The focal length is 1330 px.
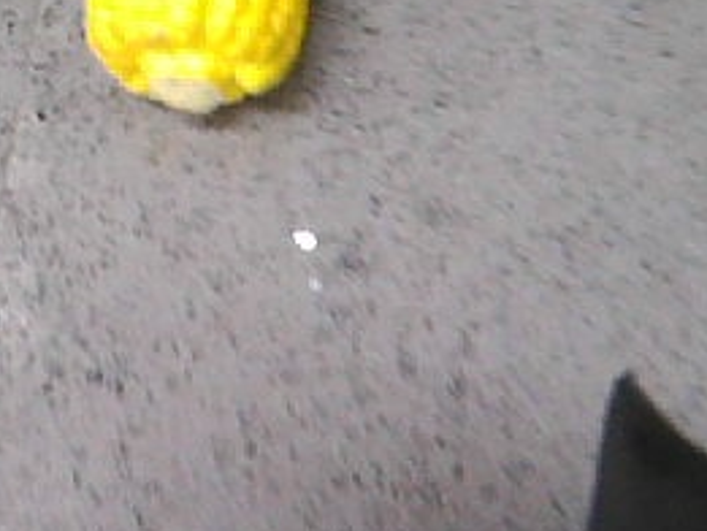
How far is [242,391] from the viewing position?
29.9 cm

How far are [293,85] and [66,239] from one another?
0.068m

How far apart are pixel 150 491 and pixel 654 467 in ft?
0.649

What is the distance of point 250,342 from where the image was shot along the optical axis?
0.994 feet

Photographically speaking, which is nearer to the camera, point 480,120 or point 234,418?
point 234,418

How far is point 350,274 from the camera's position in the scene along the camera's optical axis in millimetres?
310

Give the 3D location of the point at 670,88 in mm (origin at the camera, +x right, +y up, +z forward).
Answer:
(75, 43, 331)

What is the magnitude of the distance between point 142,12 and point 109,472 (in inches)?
3.97

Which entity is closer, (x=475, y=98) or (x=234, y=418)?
(x=234, y=418)

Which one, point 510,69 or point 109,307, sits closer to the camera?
point 109,307

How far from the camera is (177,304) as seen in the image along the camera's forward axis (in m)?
0.305

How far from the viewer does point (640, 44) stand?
334 millimetres

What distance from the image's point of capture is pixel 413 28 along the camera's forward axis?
1.093 ft

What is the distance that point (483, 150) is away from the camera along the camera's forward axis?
12.70 inches

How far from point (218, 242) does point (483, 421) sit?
72 mm

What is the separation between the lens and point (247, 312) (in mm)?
305

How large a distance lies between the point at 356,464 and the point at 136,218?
0.076m

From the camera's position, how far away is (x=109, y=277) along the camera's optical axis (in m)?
0.306

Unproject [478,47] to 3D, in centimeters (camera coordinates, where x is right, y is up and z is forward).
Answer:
(3.1, 5.4, 33.2)

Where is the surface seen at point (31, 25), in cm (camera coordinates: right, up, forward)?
(-8.1, 6.1, 32.8)

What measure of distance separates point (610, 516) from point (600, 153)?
0.712 feet
